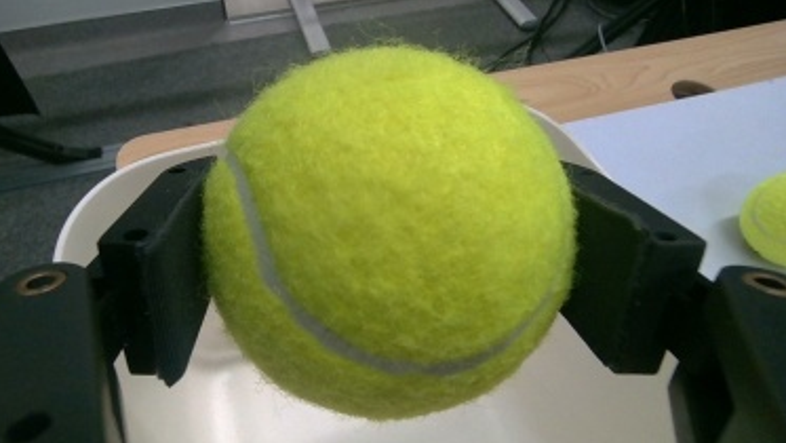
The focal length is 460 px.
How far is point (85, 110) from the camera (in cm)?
134.6
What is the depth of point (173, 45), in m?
1.532
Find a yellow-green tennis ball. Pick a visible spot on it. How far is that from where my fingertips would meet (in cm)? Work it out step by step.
Where the fingertips would meet: at (365, 207), depth ≈ 10.8 cm
Yellow-green tennis ball: at (765, 216), depth ≈ 29.5 cm
Ahead = object depth - fingertip depth = 29.5 - 10.8 = 18.7 cm
Right of the fingertips ≈ 26.9 cm
Down from the fingertips ≈ -0.3 cm
Distance = √(ahead² + right² + down²) = √(18.7² + 26.9² + (-0.3)²) = 32.8 cm
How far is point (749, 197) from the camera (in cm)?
31.3
